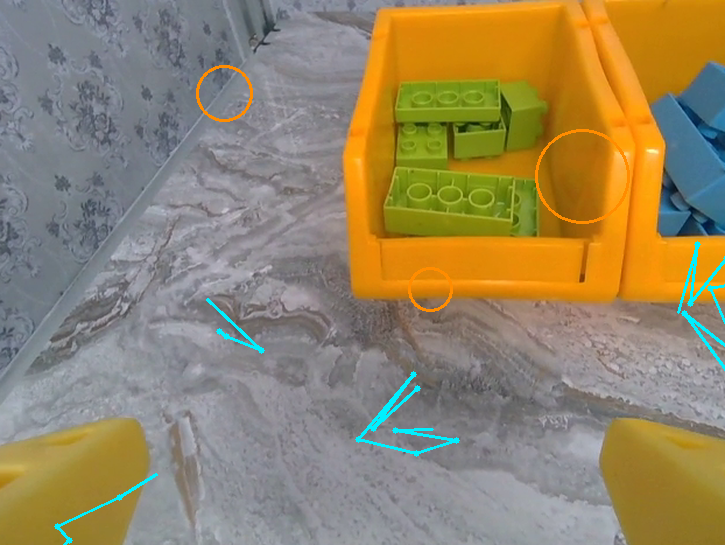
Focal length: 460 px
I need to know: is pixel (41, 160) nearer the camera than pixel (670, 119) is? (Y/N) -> N
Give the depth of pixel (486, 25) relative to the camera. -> approximately 10.8 inches
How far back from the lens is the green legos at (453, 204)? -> approximately 9.1 inches
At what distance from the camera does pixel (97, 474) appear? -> approximately 3.1 inches
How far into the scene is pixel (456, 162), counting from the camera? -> approximately 11.7 inches
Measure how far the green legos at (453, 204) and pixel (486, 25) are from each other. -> approximately 5.0 inches
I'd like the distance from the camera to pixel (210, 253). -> approximately 11.2 inches
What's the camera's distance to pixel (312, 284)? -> approximately 10.3 inches
